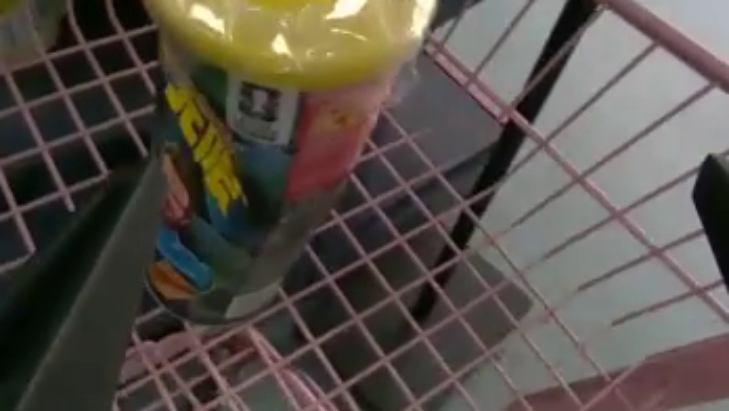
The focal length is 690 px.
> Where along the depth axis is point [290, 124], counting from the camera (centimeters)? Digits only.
17.4
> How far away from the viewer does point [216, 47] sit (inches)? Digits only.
5.9
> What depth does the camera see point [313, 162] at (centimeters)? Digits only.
19.4
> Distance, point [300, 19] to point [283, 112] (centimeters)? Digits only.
2.3
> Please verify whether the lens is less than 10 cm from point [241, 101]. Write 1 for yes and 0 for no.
0
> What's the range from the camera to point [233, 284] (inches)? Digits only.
10.8
